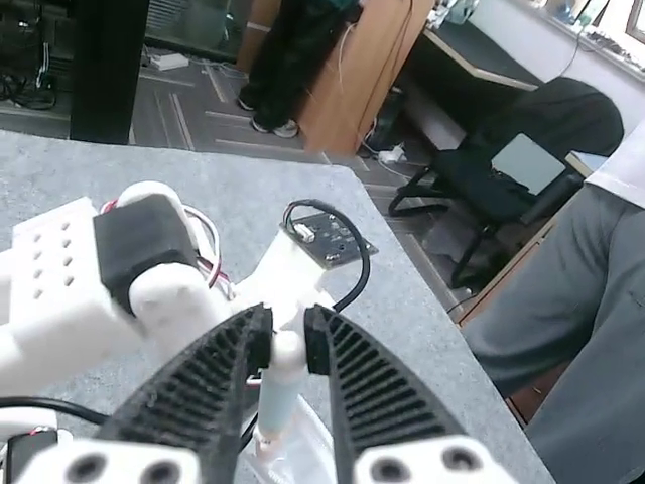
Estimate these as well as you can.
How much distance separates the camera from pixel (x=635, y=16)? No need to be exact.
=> approx. 1.7 m
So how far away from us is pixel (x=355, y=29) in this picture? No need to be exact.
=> approx. 1.8 m
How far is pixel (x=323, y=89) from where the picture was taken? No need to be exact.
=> approx. 2.0 m
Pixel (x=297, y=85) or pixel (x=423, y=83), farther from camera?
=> pixel (x=423, y=83)
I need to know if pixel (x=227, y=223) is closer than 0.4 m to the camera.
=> nope
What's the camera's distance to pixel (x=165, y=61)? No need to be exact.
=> approx. 2.1 m
